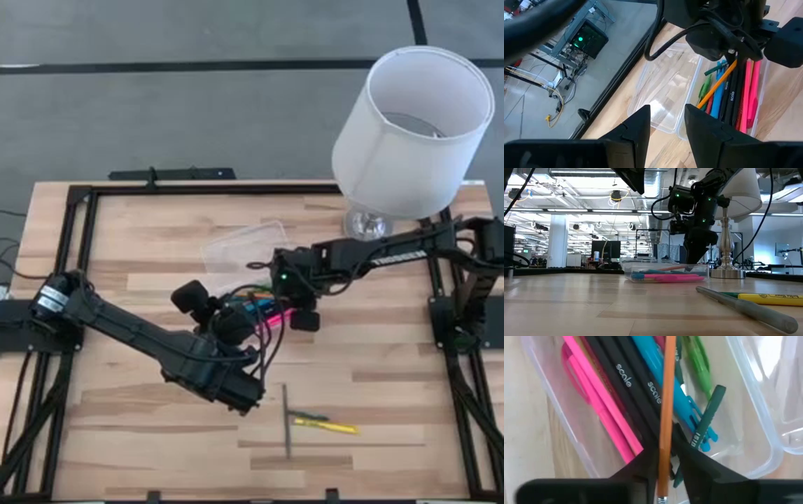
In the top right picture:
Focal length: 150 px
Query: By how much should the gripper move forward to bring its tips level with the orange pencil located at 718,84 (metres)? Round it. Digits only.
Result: 0.18
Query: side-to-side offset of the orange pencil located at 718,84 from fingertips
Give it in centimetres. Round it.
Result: 11 to the right
